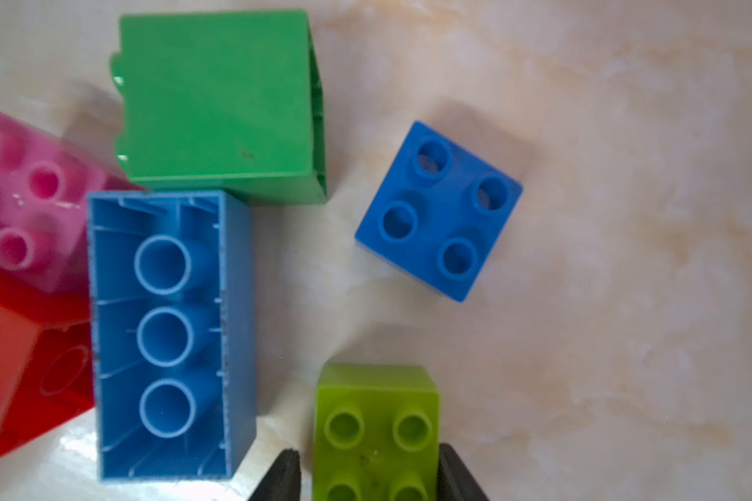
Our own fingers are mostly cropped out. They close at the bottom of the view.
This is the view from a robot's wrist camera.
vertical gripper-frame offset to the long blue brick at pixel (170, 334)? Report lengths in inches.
1.6 up
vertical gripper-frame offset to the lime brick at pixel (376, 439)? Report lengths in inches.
0.7 up
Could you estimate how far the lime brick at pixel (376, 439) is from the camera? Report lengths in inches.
3.2
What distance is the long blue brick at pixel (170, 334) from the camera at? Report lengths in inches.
3.1
